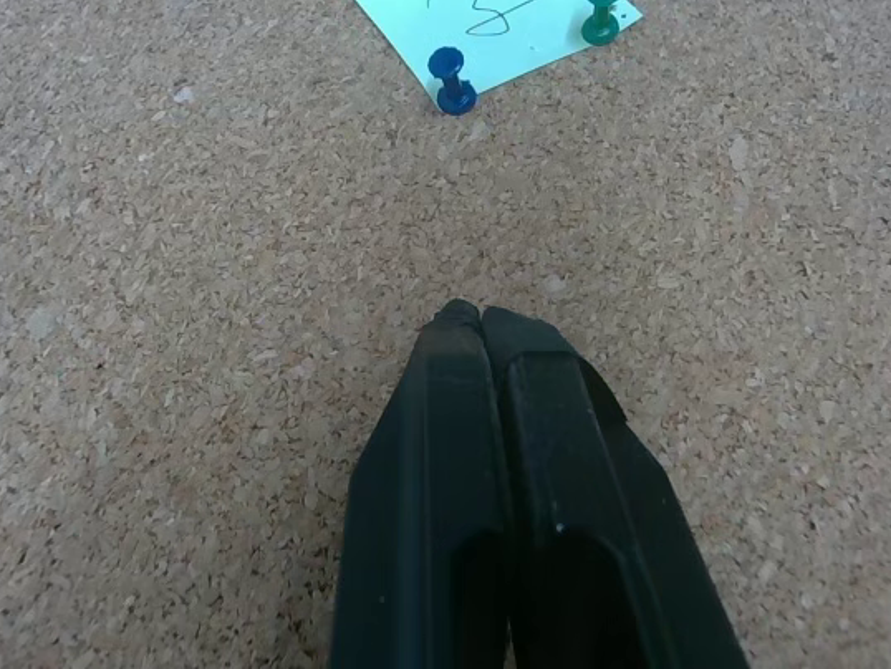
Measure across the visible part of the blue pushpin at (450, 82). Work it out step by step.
Real span ≈ 1.3 cm
Opposite edges: (438, 48), (462, 113)
Apparent span = √((462 − 438)² + (113 − 48)²) = 69 px
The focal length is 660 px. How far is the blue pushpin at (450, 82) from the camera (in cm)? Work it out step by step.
Distance from the camera = focal length × real span ÷ apparent span = 660 × 1.3 ÷ 69 = 12.4 cm
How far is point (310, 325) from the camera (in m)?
0.108
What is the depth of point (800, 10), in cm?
14.1
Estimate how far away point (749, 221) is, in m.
0.115
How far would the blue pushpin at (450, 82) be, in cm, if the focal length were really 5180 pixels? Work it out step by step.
Distance from the camera = focal length × real span ÷ apparent span = 5180 × 1.3 ÷ 69 = 97.6 cm
